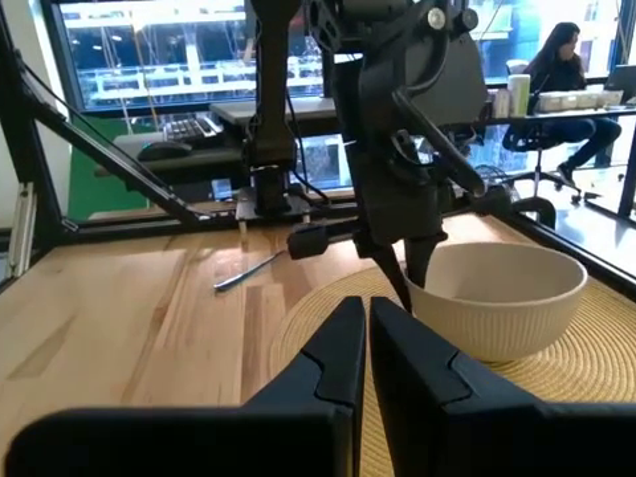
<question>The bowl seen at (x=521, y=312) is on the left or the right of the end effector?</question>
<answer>Right.</answer>
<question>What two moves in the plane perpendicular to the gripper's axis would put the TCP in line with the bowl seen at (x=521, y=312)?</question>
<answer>Right: 12.4 centimeters / down: 9.7 centimeters.</answer>
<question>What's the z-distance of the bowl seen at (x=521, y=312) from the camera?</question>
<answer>30.0 centimeters.</answer>
